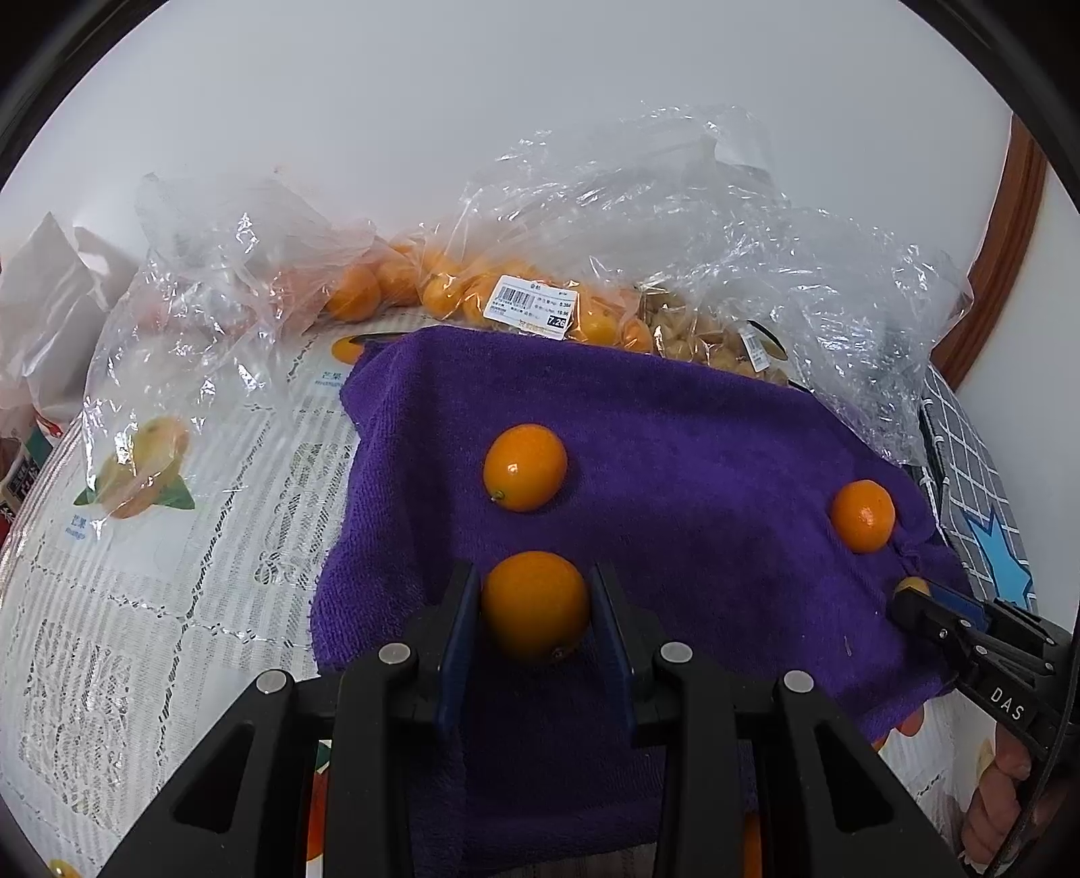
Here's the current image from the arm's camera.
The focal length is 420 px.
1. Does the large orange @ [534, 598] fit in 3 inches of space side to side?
Yep
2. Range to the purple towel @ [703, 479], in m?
0.20 metres
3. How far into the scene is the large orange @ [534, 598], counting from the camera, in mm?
104 millimetres
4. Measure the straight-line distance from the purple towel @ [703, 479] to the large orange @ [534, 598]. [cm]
14 centimetres
